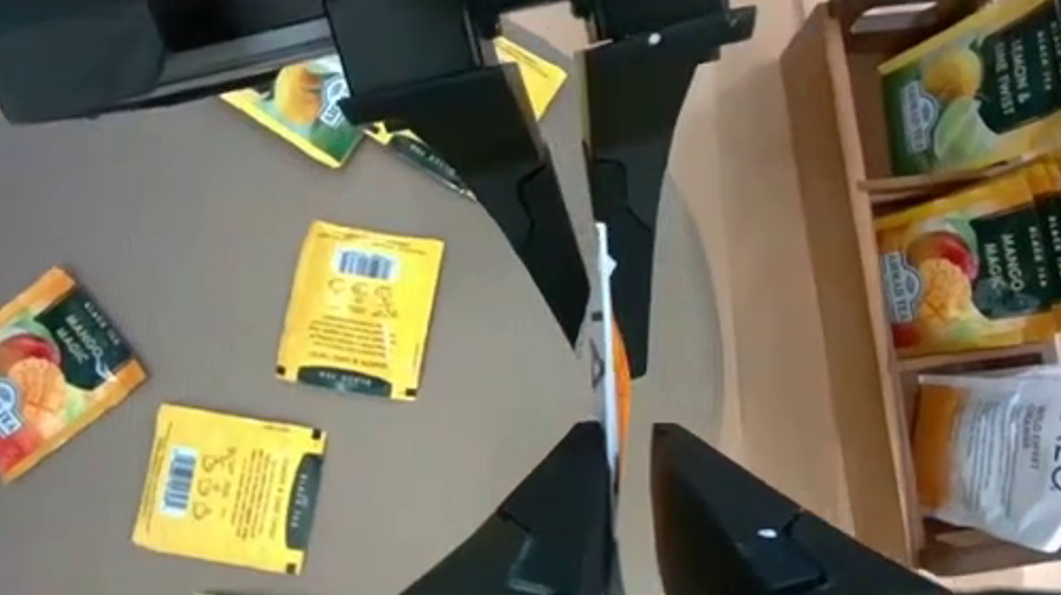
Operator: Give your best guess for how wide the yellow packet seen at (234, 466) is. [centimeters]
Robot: About 7.6 centimetres
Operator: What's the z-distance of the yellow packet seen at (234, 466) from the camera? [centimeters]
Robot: About 30.9 centimetres
